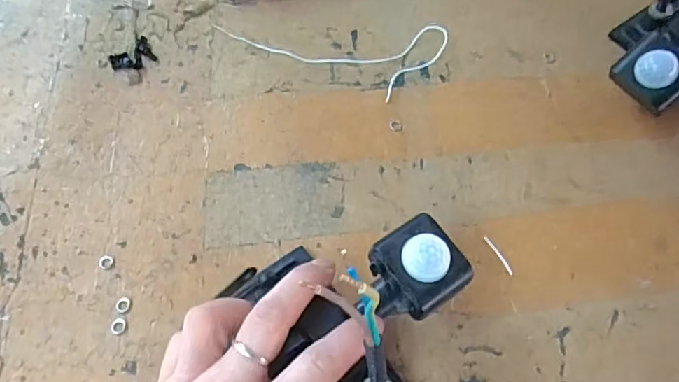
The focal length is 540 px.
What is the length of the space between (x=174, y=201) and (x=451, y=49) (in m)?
0.225

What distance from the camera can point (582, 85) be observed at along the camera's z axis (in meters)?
0.387

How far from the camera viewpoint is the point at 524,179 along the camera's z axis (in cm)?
34.5

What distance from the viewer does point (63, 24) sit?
395 mm

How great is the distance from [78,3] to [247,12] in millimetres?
129

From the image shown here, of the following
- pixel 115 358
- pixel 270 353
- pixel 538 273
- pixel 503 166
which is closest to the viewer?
pixel 270 353

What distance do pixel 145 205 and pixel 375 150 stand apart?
15.1 cm

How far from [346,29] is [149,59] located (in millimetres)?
146

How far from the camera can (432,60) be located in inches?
15.35

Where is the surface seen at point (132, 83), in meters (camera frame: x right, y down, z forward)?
(-0.144, -0.075, 0.373)

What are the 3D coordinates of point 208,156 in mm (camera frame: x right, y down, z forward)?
(-85, -23, 349)

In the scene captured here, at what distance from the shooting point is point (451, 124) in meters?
0.367

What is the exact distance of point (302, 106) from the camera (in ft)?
1.208

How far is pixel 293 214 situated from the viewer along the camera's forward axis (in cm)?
32.8

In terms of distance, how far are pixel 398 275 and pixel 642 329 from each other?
15.3cm

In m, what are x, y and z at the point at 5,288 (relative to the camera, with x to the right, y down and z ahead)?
(-0.187, 0.055, 0.301)

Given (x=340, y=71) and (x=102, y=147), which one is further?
(x=340, y=71)

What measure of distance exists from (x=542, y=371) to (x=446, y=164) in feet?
0.449

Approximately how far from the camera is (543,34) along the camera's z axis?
41.2 cm

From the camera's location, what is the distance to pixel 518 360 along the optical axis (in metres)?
0.293

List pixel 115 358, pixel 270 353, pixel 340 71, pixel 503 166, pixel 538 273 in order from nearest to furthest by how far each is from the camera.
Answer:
pixel 270 353, pixel 115 358, pixel 538 273, pixel 503 166, pixel 340 71

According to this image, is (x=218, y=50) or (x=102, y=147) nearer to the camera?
(x=102, y=147)
